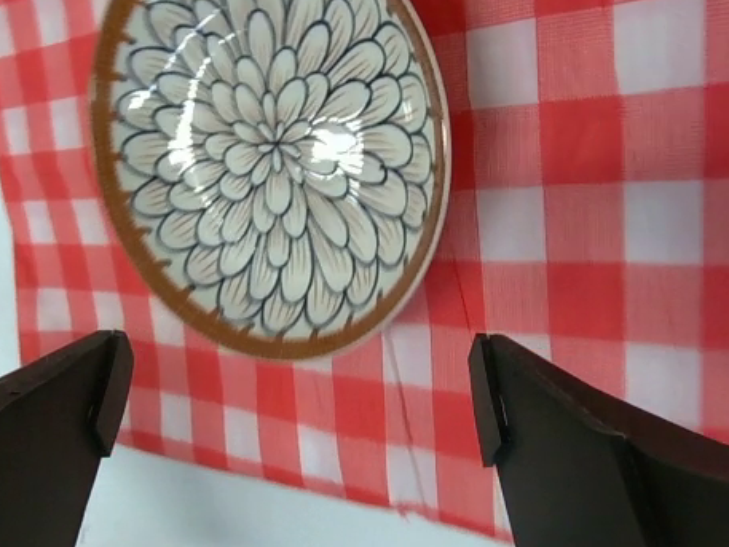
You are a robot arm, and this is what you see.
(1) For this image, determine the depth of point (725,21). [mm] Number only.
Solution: 211
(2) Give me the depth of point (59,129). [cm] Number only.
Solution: 38.6
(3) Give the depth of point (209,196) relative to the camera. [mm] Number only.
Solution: 335
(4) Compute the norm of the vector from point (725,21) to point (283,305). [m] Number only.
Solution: 0.217
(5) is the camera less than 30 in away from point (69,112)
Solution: yep
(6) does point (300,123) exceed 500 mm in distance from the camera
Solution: nope
